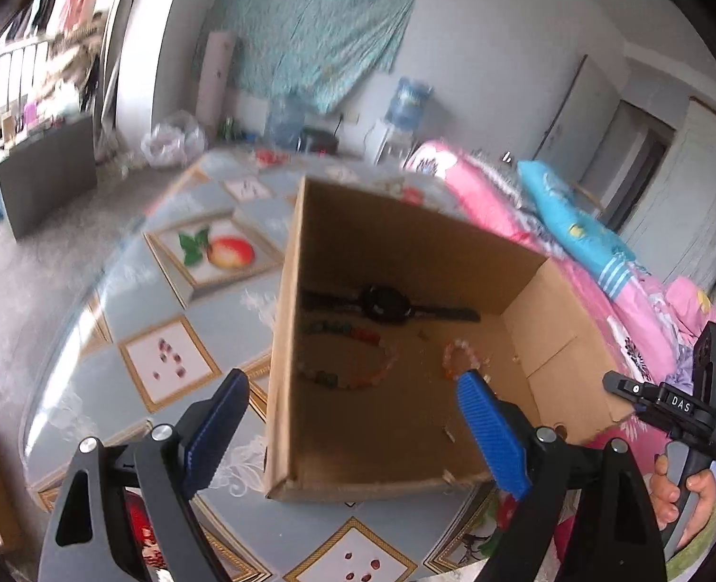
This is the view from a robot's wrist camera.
further back: point <411, 67> or point <220, 227> ... Point <411, 67>.
nearer to lens (point <409, 179> / point <253, 215>) ... Point <253, 215>.
farther from lens, point <293, 509> or point <188, 419> ... Point <293, 509>.
distance from camera to point <543, 92> ... 1.65 m.
distance from point <220, 227> to point <543, 92> ... 2.72 m.
measured distance point <253, 215> to point <409, 179> ... 0.43 m.
point <293, 509> to point <411, 67> dist ... 2.31 m.
